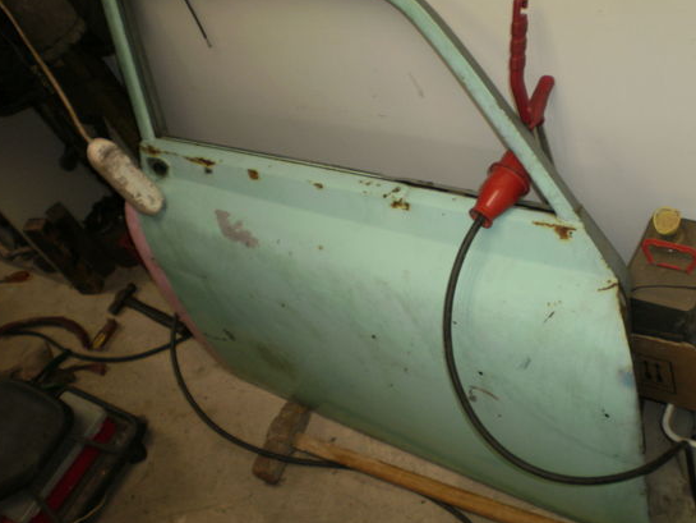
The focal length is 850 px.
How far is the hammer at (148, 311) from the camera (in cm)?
238.7
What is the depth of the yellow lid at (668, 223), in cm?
143.9
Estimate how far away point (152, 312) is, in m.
2.372
